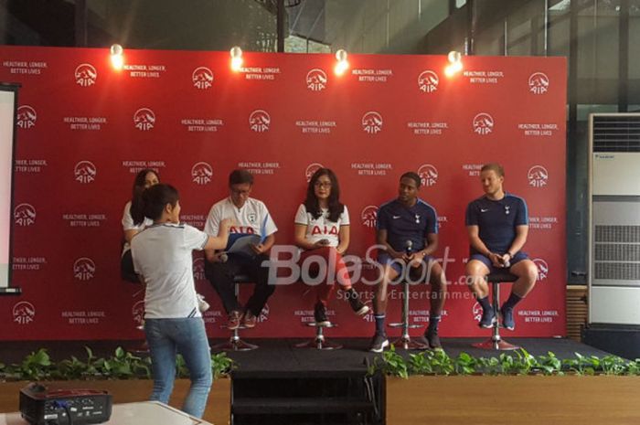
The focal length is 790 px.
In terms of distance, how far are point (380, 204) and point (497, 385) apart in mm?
2142

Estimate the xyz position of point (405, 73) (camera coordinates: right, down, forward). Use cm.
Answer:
(66, -108, 615)

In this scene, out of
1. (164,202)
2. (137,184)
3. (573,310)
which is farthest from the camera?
(573,310)

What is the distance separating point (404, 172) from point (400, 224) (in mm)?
634

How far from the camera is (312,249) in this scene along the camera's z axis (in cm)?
544

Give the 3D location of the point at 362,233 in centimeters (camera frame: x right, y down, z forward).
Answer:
(33, 16, 610)

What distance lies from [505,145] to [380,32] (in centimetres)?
142

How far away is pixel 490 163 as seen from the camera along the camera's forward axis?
6.10 m

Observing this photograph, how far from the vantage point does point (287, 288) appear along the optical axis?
19.9 ft

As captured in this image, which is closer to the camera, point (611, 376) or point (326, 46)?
point (611, 376)

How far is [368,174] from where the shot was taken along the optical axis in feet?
20.0

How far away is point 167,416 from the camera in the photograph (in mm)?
2094

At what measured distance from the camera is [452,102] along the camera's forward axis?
6156 mm

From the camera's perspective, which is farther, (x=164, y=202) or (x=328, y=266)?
(x=328, y=266)

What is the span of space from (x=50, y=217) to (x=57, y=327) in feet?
2.72

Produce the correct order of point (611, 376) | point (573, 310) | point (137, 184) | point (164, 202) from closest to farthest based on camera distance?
point (164, 202) → point (611, 376) → point (137, 184) → point (573, 310)

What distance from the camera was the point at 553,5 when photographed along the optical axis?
22.6ft

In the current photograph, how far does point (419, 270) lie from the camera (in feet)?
18.0

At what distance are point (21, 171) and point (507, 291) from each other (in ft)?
12.6

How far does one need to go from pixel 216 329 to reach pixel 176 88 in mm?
1859

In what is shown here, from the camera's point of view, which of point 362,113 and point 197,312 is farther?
point 362,113

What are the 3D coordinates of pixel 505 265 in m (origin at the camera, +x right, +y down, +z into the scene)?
(1.27, 0.36, 5.42)

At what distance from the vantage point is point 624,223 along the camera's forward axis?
604cm
